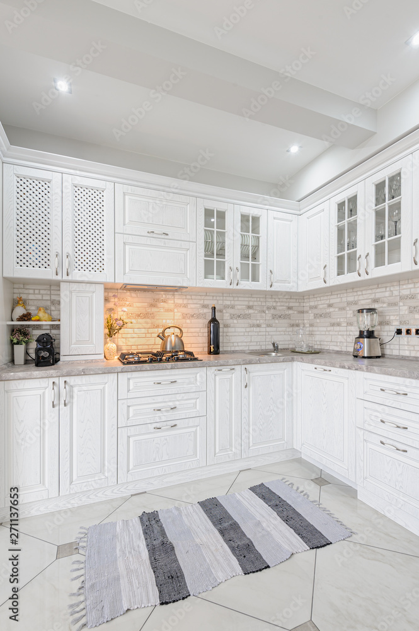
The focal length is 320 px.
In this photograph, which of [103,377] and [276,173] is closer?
[103,377]

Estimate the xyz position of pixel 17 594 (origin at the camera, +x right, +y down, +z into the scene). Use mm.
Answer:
(-875, 1271, 1446)

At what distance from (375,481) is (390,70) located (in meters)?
2.69

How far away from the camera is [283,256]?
10.7 feet

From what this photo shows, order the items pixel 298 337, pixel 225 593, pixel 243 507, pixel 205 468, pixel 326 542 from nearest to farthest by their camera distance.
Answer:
pixel 225 593
pixel 326 542
pixel 243 507
pixel 205 468
pixel 298 337

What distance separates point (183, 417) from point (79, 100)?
8.14ft

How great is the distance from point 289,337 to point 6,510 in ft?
9.64

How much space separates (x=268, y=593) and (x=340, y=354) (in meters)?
2.05

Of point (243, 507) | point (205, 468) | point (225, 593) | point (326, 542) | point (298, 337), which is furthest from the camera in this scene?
point (298, 337)

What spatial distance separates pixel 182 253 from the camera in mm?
2805

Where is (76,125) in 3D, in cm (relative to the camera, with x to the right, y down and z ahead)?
(-107, -153, 255)

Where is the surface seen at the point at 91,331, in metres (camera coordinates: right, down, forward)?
(-0.94, 0.13, 2.53)

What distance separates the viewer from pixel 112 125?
2582 millimetres

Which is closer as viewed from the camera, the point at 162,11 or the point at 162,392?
the point at 162,11

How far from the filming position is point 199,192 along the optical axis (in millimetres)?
2869

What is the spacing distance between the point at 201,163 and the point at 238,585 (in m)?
3.27

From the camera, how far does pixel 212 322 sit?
311 centimetres

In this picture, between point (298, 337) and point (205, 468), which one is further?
point (298, 337)

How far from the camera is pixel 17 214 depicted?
89.8 inches

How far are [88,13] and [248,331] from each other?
271 centimetres

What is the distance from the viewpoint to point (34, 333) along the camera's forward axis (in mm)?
2576

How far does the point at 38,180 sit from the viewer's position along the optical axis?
2346 mm

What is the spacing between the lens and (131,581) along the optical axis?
4.97ft
